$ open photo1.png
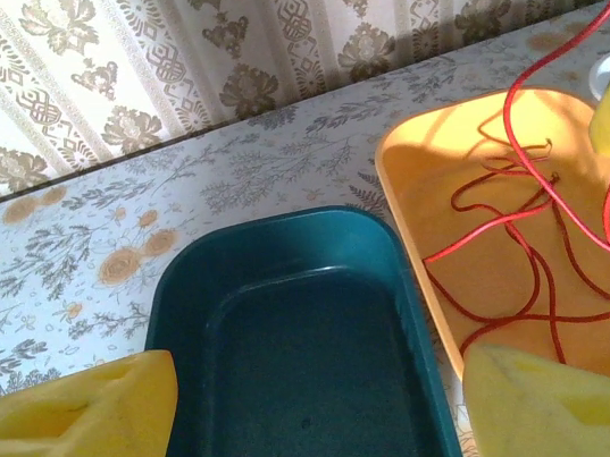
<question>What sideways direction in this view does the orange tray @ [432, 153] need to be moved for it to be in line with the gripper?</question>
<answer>left</answer>
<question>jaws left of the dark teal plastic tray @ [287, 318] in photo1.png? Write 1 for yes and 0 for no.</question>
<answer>0</answer>
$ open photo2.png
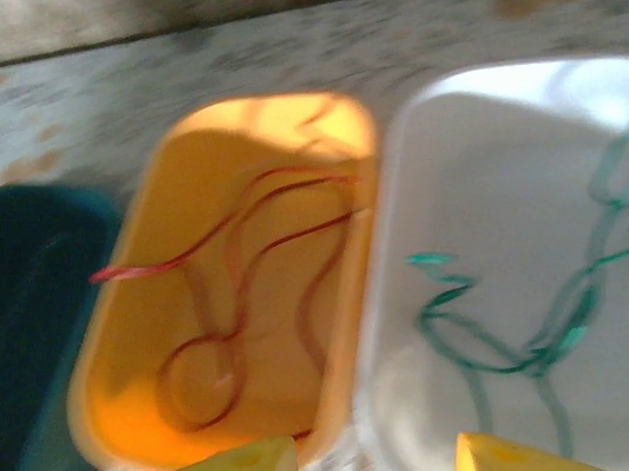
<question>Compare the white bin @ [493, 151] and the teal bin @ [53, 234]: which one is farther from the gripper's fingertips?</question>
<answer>the teal bin</answer>
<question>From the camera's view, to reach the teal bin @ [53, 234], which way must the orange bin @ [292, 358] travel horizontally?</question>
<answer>left</answer>
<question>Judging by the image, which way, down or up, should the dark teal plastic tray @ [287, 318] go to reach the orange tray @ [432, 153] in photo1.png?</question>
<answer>up</answer>
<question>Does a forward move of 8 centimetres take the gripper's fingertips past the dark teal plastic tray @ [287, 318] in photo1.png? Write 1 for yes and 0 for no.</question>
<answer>0</answer>
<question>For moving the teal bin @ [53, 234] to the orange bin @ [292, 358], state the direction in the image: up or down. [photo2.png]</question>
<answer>down</answer>
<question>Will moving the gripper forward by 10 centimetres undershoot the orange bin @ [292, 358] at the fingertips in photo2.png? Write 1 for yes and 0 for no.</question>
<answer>1</answer>
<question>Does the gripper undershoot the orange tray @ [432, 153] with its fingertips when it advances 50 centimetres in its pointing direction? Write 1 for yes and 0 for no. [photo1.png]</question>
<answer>0</answer>
